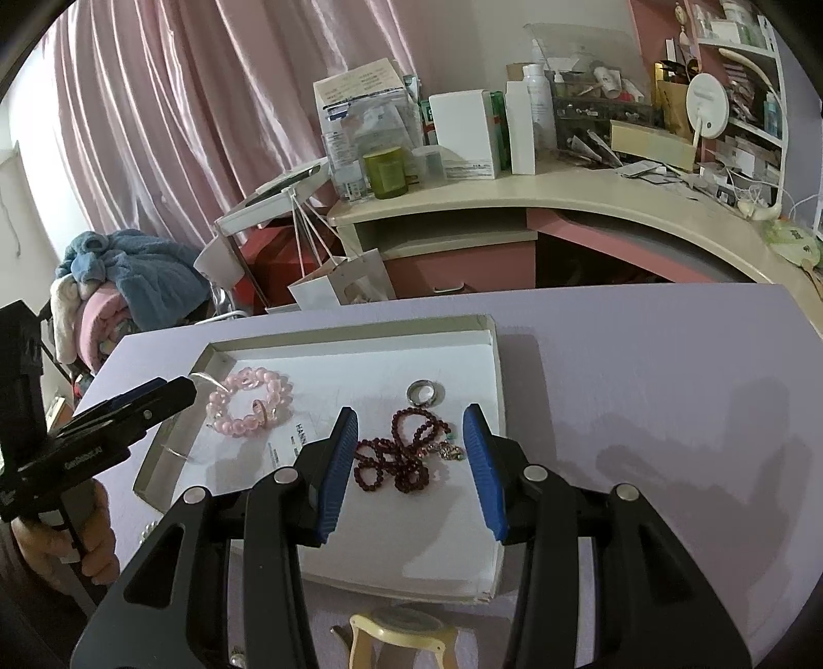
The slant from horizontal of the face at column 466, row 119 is 89°.
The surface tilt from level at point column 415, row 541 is 0°.
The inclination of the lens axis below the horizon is 42°.
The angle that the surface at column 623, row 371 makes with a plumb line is 90°.
